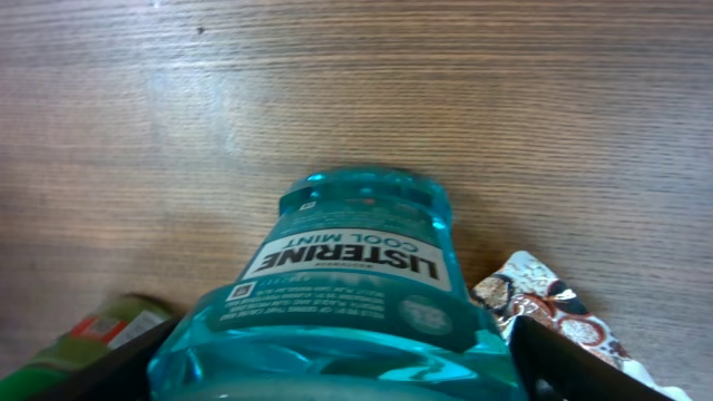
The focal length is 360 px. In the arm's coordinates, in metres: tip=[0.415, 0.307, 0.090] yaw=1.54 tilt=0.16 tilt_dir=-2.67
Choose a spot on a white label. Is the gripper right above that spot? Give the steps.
White label: at (364, 251)
Going straight down, the gripper lands at: (368, 210)
Error right in the picture ≈ 0.003 m
Error up in the picture ≈ 0.023 m (measured parallel to the ground, though from here the point appears below the landing spot)
Picture right, in the arm's axes = (cos(yaw), sin(yaw)) = (cos(1.54), sin(1.54)) = (0.031, 1.000)
Picture up, in the arm's axes = (-sin(yaw), cos(yaw)) = (-1.000, 0.031)
Move = error right × picture right + error up × picture up = 0.003 × (0.031, 1.000) + 0.023 × (-1.000, 0.031) = (-0.023, 0.004) m
New position = tip + move = (0.415, 0.307) + (-0.023, 0.004) = (0.392, 0.311) m
Length of the move = √((-0.023)² + 0.004²) = 0.023 m
Lined up (within 0.02 m)? 0.023 ≥ 0.02, so no
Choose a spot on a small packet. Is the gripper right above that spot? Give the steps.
Small packet: at (524, 290)
Going straight down, the gripper lands at: (368, 210)
Error right in the picture ≈ 0.075 m
Error up in the picture ≈ -0.029 m
Picture right, in the arm's axes = (cos(yaw), sin(yaw)) = (cos(1.54), sin(1.54)) = (0.031, 1.000)
Picture up, in the arm's axes = (-sin(yaw), cos(yaw)) = (-1.000, 0.031)
Move = error right × picture right + error up × picture up = 0.075 × (0.031, 1.000) + (-0.029) × (-1.000, 0.031) = (0.031, 0.074) m
New position = tip + move = (0.415, 0.307) + (0.031, 0.074) = (0.446, 0.381) m
Length of the move = √(0.031² + 0.074²) = 0.080 m
Lined up (within 0.02 m)? 0.080 ≥ 0.02, so no
